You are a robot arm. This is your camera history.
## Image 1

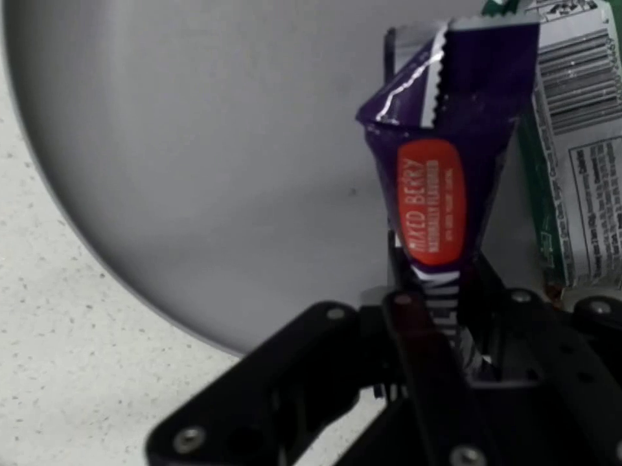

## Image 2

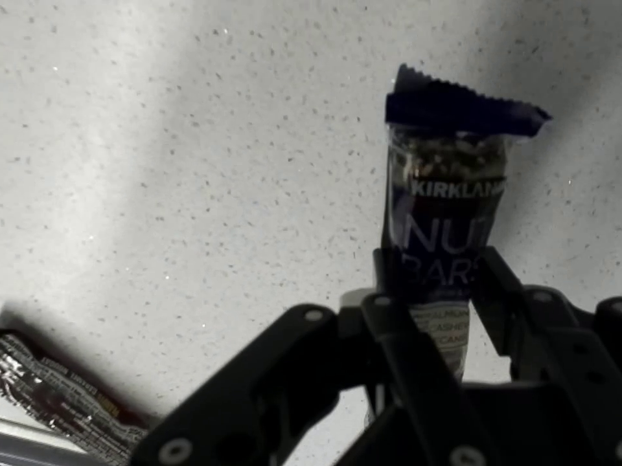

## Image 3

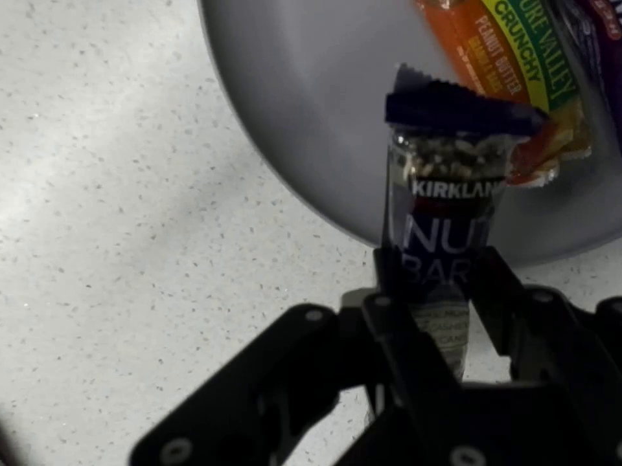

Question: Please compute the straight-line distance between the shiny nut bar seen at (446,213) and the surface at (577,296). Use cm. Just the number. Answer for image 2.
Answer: 20.6

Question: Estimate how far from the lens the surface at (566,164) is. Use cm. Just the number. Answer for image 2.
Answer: 24.9

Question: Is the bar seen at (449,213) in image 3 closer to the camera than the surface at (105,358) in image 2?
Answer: yes

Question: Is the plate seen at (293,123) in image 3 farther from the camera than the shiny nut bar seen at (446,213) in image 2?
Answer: yes

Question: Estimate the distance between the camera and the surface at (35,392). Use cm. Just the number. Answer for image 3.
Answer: 31.3

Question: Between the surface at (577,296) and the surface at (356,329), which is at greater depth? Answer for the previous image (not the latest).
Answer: surface at (577,296)

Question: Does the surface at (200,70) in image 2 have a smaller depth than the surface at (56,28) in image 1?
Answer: no

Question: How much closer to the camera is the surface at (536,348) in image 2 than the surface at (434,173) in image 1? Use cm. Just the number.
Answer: 2.1

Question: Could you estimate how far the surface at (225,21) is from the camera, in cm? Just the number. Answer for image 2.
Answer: 22.4

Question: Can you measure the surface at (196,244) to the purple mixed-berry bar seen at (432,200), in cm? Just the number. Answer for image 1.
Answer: 13.0

